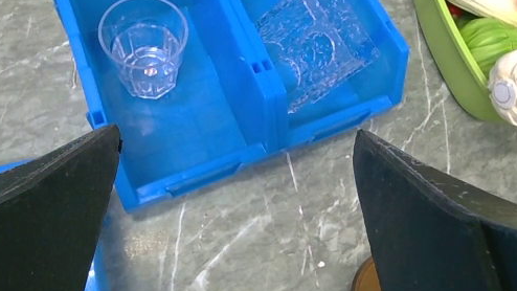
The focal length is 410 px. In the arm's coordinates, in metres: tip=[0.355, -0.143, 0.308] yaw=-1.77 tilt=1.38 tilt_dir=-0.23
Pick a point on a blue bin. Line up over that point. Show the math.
Blue bin: at (224, 118)
Going straight down, the gripper lands at: (193, 247)
Error right in the image ≈ 0.023 m
Error up in the image ≈ 0.136 m
Image right, in the arm's axes = (cos(yaw), sin(yaw)) = (cos(-1.77), sin(-1.77)) = (-0.198, -0.980)
Image up, in the arm's axes = (-sin(yaw), cos(yaw)) = (0.980, -0.198)
Move = error right * image right + error up * image up = 0.023 * (-0.198, -0.980) + 0.136 * (0.980, -0.198) = (0.129, -0.049) m
Target = tip + move = (0.355, -0.143) + (0.129, -0.049) = (0.484, -0.192) m
Length of the move = sqrt(0.129^2 + (-0.049)^2) = 0.138 m
Lined up to begin with (within 0.02 m)? 0.138 >= 0.02, so no
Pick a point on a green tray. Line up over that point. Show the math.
Green tray: at (466, 81)
Going straight down, the gripper lands at: (193, 247)
Error right in the image ≈ 0.304 m
Error up in the image ≈ 0.189 m
Image right, in the arm's axes = (cos(yaw), sin(yaw)) = (cos(-1.77), sin(-1.77)) = (-0.198, -0.980)
Image up, in the arm's axes = (-sin(yaw), cos(yaw)) = (0.980, -0.198)
Move = error right * image right + error up * image up = 0.304 * (-0.198, -0.980) + 0.189 * (0.980, -0.198) = (0.125, -0.335) m
Target = tip + move = (0.355, -0.143) + (0.125, -0.335) = (0.480, -0.478) m
Length of the move = sqrt(0.125^2 + (-0.335)^2) = 0.358 m
Lined up to begin with (within 0.02 m)? 0.358 >= 0.02, so no
